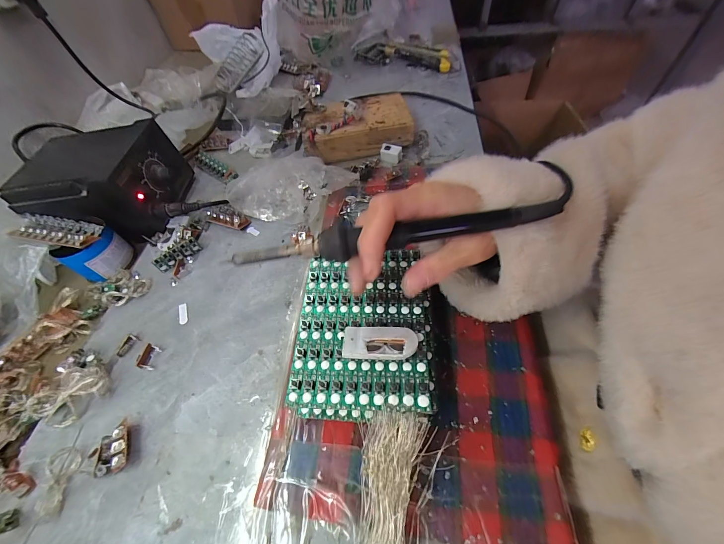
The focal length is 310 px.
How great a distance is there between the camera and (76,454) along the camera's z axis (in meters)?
0.23

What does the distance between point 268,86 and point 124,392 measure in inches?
19.96

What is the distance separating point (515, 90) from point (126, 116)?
1.67 meters

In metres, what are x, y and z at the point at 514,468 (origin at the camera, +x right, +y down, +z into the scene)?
(0.104, 0.135, 0.211)

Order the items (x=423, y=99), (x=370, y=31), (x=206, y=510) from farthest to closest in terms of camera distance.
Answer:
(x=370, y=31) → (x=423, y=99) → (x=206, y=510)

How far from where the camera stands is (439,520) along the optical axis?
19.7 centimetres

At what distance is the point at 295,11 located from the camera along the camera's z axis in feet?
1.56

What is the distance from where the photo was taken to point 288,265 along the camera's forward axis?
32.4 cm

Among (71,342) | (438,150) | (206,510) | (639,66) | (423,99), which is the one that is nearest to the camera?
(206,510)

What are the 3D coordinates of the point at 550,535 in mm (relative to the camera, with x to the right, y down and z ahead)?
(117, 163, 191)

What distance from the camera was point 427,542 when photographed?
19.4cm

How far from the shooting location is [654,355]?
168 mm

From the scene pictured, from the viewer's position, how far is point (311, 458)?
0.22 metres

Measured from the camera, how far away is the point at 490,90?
1.45 m

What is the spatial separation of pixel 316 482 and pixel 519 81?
1.88 metres

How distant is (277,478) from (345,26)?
630mm

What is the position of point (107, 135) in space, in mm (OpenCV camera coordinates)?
(-286, -153, 346)

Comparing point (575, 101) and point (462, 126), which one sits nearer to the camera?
point (462, 126)

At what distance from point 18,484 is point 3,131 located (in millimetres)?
449

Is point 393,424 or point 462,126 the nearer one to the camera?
point 393,424

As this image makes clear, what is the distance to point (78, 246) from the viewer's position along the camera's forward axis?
29.7cm

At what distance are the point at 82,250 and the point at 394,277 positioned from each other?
0.30 meters

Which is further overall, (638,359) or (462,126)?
(462,126)
